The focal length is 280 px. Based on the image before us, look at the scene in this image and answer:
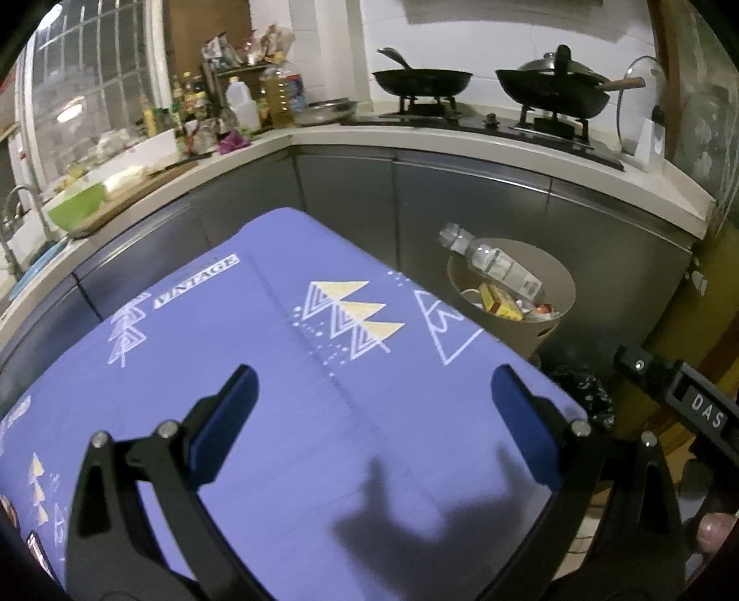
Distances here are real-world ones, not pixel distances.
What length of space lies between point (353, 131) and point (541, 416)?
2.453 feet

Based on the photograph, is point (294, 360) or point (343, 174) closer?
point (294, 360)

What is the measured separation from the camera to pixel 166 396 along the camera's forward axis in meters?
0.254

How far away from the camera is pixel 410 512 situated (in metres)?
0.175

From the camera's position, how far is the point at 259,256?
440 millimetres

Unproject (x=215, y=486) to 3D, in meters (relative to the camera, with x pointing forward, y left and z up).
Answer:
(0.186, 0.145, -0.175)

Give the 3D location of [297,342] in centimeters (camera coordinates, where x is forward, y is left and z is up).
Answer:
(30.7, 8.5, -5.4)

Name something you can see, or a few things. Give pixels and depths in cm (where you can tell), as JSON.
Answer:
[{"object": "beige trash bin", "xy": [536, 333], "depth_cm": 35.2}, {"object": "purple cloth", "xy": [258, 360], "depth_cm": 29.1}, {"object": "green bowl", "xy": [76, 210]}, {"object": "clear plastic bottle", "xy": [493, 263]}, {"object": "yellow box", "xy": [501, 303], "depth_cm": 35.6}]

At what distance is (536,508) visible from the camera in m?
0.156

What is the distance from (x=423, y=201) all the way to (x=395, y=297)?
16.28 inches

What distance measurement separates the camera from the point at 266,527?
0.164m

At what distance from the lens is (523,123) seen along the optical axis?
60.5 cm

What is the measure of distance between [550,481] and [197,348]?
0.370m

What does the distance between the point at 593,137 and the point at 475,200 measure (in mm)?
481

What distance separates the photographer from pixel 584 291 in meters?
0.519

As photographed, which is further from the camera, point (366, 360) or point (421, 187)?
point (421, 187)

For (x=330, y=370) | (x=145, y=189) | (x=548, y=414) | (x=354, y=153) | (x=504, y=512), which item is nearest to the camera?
(x=548, y=414)

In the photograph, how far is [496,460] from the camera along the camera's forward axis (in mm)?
197
